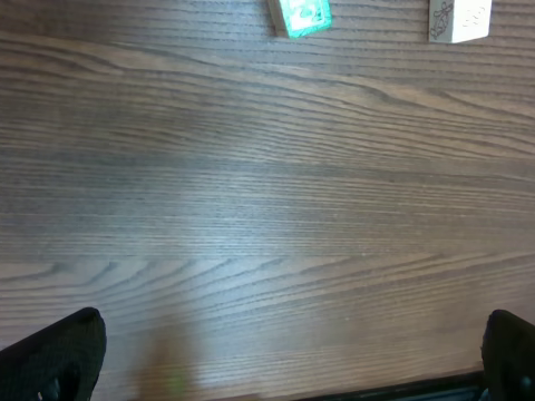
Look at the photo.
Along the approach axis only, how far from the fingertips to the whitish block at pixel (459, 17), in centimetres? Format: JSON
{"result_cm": 20.6}
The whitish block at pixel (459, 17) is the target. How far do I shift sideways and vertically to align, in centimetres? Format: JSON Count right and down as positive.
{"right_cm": 11.7, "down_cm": -7.7}
